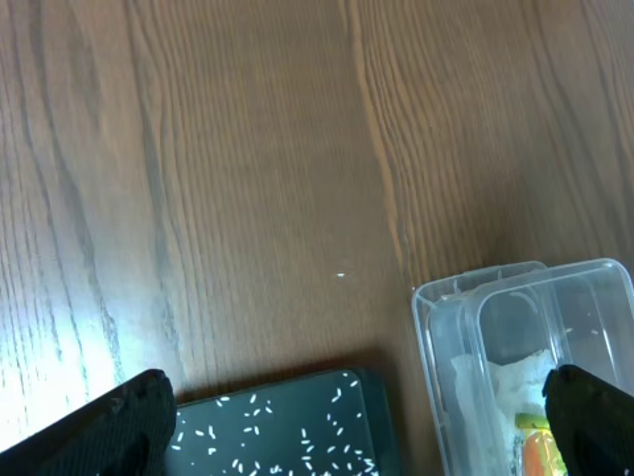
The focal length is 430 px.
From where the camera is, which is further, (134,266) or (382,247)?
(382,247)

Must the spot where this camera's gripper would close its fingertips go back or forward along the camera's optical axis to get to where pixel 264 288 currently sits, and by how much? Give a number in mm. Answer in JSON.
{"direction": "forward", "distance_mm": 267}

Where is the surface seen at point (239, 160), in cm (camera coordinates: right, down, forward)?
(-6.5, -6.6, 37.6)

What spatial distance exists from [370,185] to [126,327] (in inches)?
9.12

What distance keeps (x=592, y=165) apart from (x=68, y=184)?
1.609 feet

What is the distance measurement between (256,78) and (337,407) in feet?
0.958

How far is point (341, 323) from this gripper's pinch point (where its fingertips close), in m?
0.274

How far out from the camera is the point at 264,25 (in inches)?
15.70

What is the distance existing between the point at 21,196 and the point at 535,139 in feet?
1.511

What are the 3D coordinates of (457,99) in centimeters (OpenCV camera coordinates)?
(14.0, -13.7, 41.5)

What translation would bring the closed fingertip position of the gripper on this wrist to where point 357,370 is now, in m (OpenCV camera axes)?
(0.026, 0.077, 0.261)

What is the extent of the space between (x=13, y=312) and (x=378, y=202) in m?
0.297

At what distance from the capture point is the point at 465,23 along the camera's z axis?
1.411ft

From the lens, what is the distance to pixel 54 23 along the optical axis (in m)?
0.374

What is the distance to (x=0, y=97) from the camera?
0.359 metres

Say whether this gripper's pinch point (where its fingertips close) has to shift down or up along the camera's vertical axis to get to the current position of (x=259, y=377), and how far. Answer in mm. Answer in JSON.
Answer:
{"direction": "down", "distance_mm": 78}

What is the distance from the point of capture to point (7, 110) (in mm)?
358

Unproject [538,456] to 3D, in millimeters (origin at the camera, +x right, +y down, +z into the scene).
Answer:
(181, 179, 332)

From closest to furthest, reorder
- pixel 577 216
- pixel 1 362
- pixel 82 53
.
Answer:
1. pixel 1 362
2. pixel 82 53
3. pixel 577 216

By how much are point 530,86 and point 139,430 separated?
472 millimetres

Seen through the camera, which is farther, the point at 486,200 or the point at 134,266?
the point at 486,200

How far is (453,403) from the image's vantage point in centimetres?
35.1

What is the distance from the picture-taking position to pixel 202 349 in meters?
0.348

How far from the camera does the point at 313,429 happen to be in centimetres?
34.3

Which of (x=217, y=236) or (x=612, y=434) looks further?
(x=217, y=236)

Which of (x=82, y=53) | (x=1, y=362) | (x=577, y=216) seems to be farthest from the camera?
(x=577, y=216)

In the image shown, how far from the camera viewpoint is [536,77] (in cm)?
43.2
